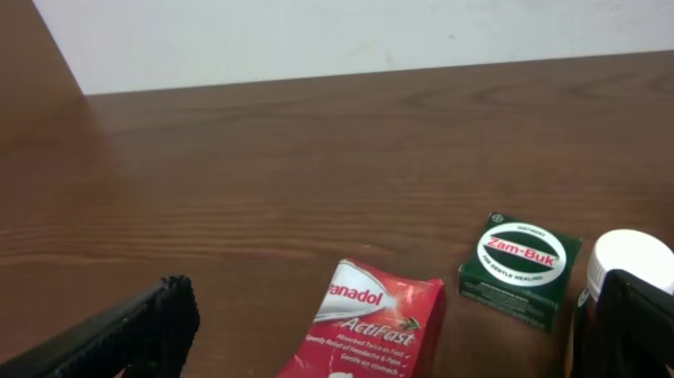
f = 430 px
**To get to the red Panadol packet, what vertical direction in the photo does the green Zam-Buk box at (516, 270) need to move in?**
Down

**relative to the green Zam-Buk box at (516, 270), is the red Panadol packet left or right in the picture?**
Left

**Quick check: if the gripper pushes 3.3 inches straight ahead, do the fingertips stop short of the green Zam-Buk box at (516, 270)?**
Yes

